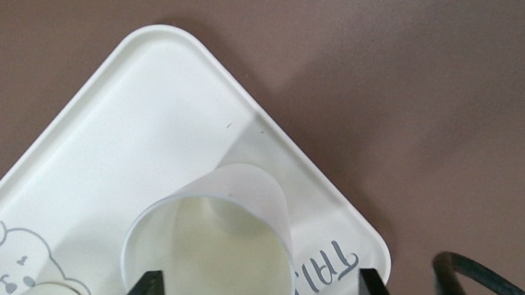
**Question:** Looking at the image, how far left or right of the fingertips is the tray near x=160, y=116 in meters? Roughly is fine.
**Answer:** 0.07 m left

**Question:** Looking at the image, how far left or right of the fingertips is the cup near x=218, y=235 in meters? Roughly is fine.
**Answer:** 0.03 m left

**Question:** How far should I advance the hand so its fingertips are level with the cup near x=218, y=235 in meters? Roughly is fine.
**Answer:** 0.06 m

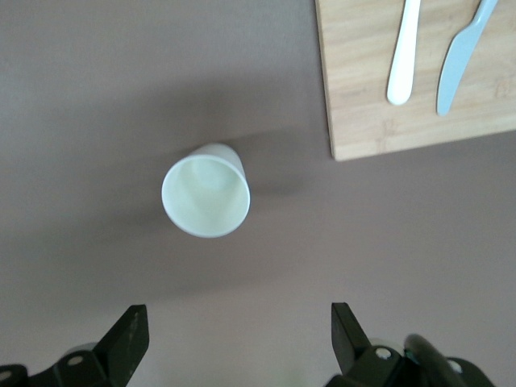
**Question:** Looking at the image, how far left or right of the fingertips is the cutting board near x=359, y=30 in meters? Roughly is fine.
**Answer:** 0.10 m right

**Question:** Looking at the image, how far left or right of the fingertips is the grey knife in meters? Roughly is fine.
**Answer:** 0.20 m right

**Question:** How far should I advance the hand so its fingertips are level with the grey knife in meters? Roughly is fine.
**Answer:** 0.14 m

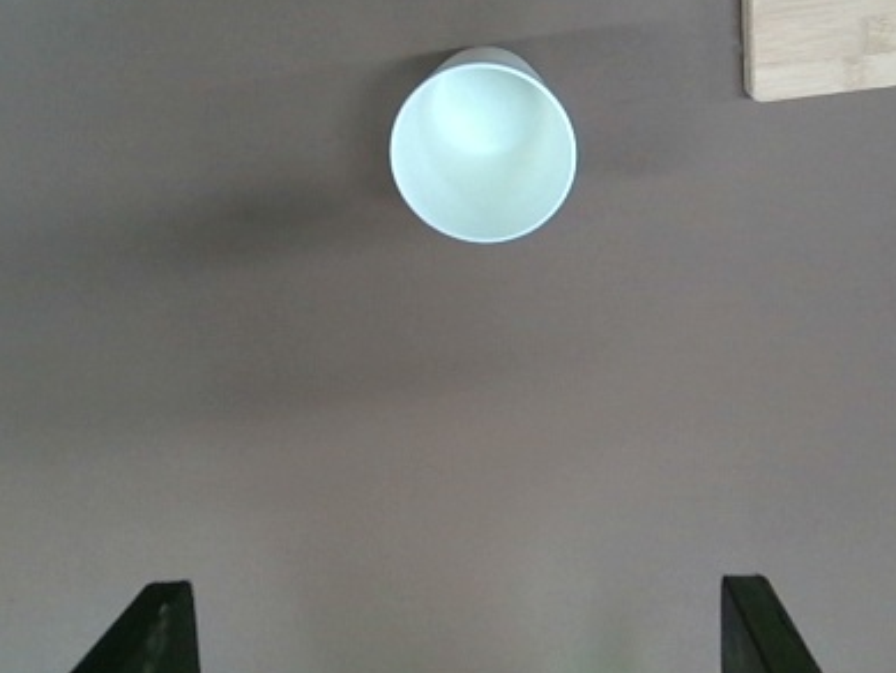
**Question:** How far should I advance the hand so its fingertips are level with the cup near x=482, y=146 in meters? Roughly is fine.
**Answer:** 0.29 m

